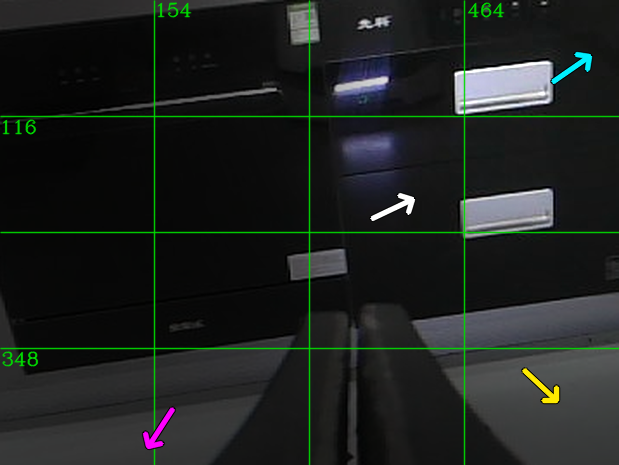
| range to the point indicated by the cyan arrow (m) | 1.37 |
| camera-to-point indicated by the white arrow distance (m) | 1.47 |
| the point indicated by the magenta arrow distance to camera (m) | 1.53 |
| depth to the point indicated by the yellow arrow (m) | 1.51 |
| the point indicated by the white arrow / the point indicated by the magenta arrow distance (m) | 0.62 |
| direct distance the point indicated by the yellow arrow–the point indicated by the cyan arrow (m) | 0.59 |
